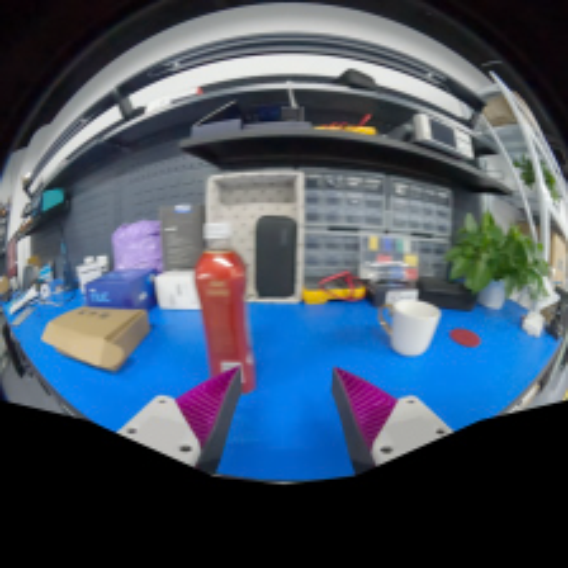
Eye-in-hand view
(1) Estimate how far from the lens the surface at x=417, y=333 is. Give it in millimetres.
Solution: 311 millimetres.
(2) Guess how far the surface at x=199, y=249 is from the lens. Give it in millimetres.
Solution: That's 620 millimetres.
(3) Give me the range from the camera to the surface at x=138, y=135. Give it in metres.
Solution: 0.630 metres.
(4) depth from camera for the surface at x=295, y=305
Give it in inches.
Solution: Maybe 23.4 inches.
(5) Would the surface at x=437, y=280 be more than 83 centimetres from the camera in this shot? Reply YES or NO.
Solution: NO.
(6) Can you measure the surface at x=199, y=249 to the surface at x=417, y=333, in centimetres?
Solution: Around 59.4 centimetres.
